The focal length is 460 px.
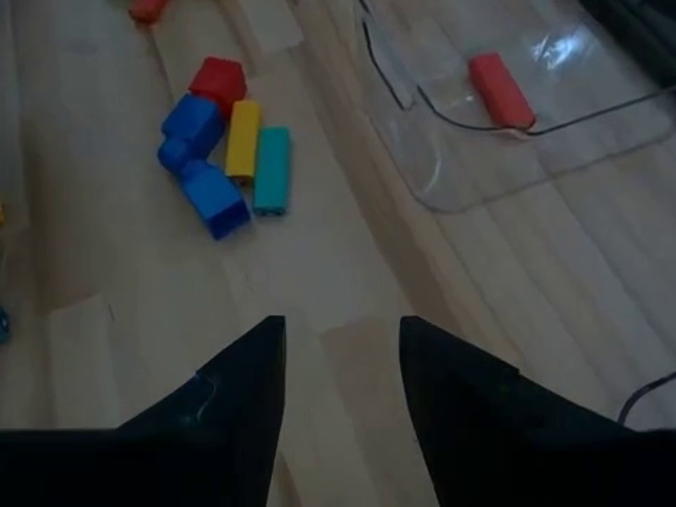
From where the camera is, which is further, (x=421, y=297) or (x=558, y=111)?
(x=558, y=111)

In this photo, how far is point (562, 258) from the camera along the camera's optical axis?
333mm

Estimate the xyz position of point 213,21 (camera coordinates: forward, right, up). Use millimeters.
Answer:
(442, -124, 229)

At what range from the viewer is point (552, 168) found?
1.198 ft

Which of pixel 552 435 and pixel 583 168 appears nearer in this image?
pixel 552 435

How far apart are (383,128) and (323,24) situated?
0.451 feet

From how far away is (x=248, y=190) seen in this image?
357mm

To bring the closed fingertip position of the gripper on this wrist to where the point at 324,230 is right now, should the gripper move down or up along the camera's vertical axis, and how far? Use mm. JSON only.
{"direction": "up", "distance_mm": 36}

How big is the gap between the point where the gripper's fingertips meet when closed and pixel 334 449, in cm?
19.9

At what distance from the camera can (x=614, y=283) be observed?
325 mm

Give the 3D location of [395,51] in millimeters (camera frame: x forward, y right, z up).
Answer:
(420, 51, 184)

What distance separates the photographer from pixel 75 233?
0.344m

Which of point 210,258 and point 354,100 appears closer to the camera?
point 210,258

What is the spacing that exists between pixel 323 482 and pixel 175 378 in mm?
116

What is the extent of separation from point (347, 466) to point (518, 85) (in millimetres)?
334

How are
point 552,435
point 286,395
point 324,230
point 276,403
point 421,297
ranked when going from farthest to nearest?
point 324,230
point 421,297
point 286,395
point 276,403
point 552,435

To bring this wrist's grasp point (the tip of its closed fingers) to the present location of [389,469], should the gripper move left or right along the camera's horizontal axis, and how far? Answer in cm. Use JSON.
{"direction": "right", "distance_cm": 2.8}

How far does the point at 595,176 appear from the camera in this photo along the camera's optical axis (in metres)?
0.361

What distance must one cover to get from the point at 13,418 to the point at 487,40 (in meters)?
0.485

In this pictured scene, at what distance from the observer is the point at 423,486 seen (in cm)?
27.2

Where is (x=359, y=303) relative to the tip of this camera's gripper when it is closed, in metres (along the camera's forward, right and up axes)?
(0.210, 0.013, -0.016)

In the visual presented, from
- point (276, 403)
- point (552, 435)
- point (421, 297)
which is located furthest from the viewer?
point (421, 297)

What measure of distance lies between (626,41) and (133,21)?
1.502ft

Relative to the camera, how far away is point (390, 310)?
12.51 inches

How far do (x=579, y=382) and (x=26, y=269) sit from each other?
1.307 feet

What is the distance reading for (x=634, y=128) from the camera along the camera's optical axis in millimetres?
379

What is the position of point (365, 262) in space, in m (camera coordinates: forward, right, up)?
(0.333, 0.019, -0.007)
